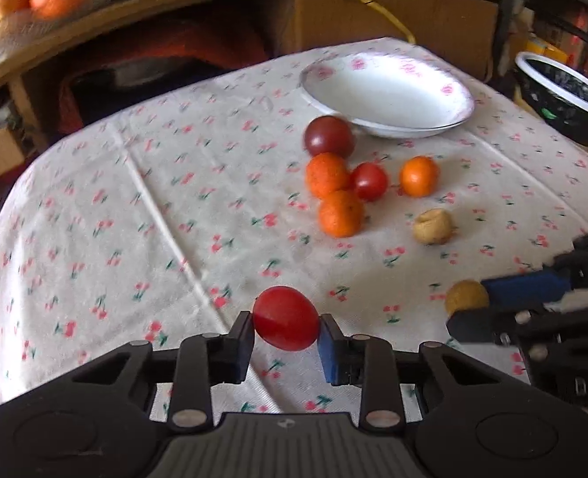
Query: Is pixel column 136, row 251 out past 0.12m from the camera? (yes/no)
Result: Yes
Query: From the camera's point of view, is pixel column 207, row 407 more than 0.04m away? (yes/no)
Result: Yes
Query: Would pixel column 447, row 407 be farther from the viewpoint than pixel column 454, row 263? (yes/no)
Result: No
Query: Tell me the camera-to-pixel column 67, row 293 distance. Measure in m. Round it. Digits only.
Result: 0.19
